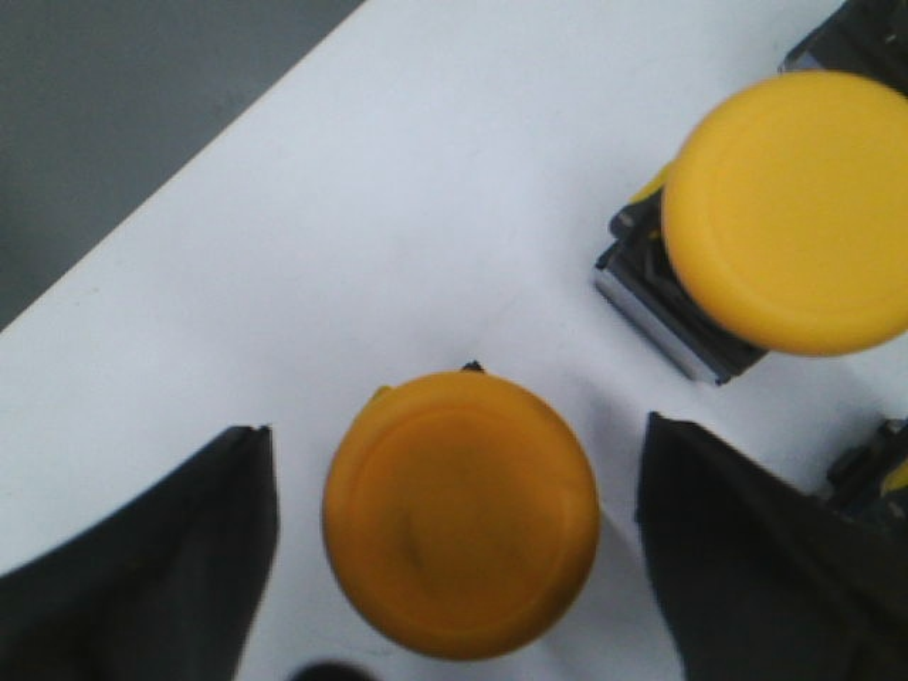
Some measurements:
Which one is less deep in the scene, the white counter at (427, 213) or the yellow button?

The yellow button

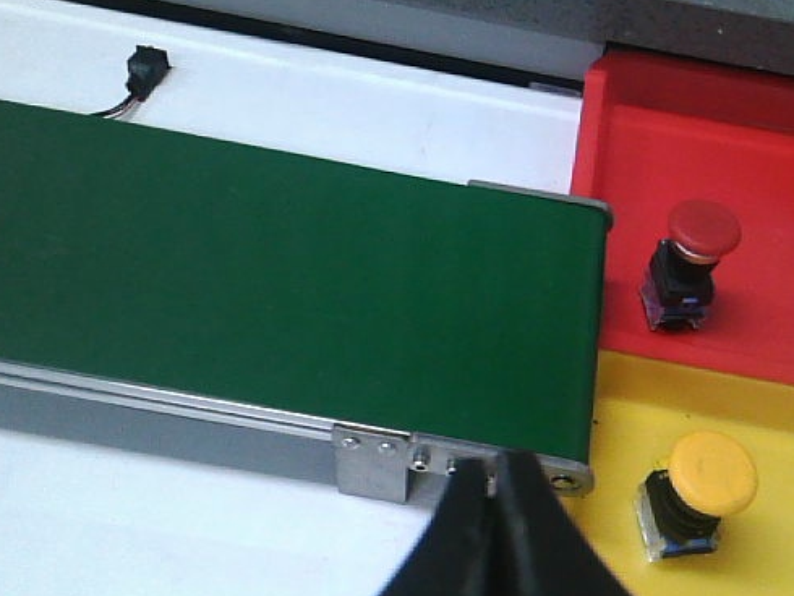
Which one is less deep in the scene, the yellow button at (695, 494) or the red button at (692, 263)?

The yellow button

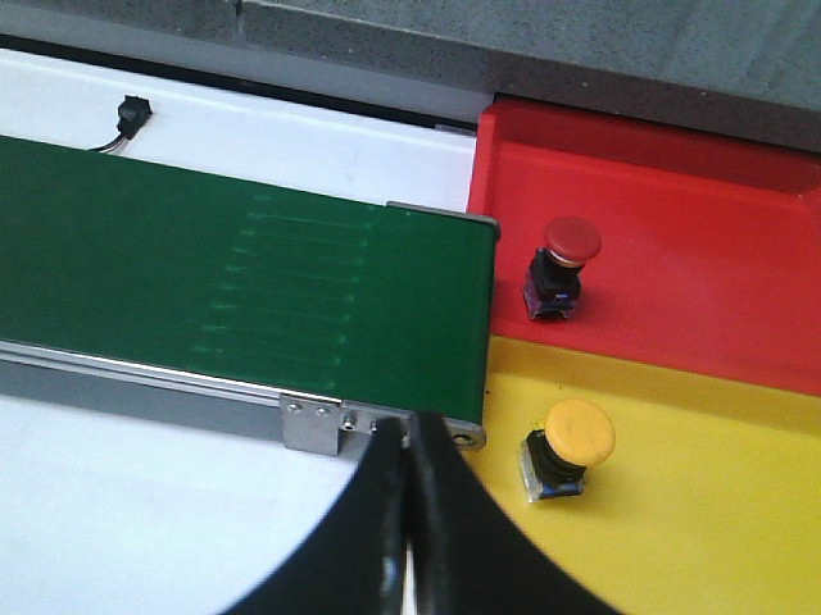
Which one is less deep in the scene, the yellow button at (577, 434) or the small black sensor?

The yellow button

